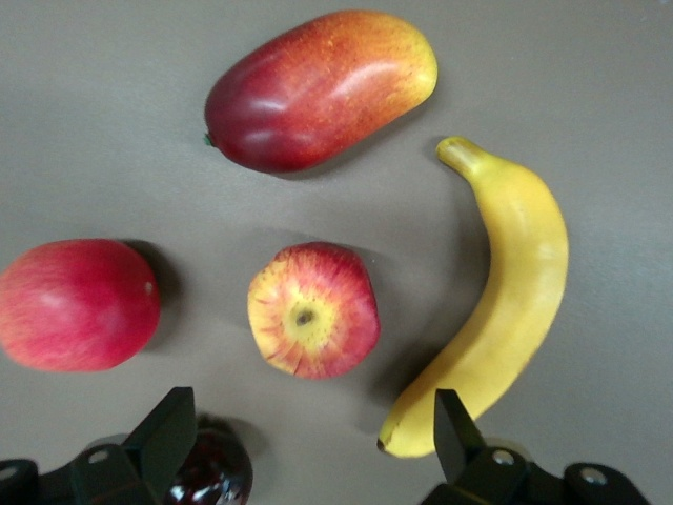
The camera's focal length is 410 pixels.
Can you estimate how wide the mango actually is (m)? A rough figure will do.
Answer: About 0.06 meters.
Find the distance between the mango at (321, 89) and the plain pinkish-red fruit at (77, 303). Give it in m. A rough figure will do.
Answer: Around 0.16 meters, point to point.
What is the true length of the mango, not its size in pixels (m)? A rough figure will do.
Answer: around 0.11 meters
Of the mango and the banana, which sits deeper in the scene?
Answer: It's the banana.
